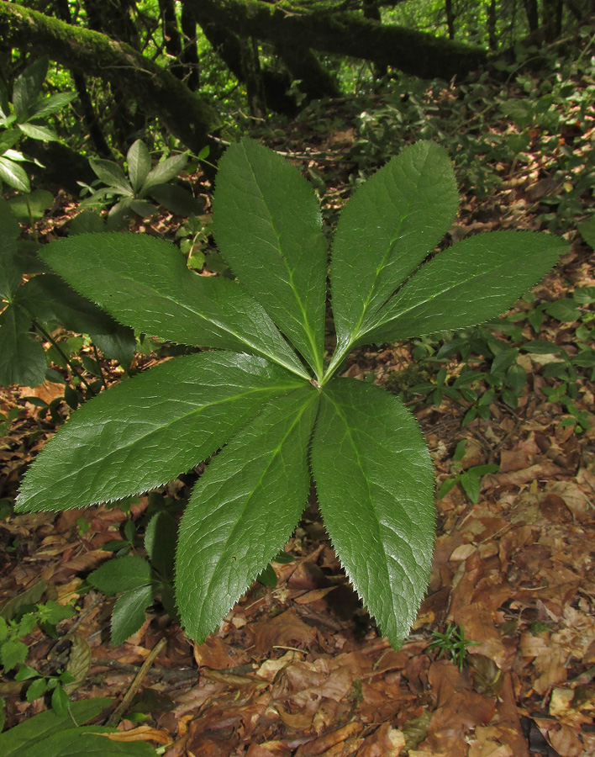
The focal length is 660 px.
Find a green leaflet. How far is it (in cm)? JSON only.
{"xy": [150, 428], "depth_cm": 27.5}
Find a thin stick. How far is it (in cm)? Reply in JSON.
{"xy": [135, 685], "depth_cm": 43.7}
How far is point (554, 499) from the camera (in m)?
0.498
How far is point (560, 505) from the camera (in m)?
0.494
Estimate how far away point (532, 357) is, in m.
0.592
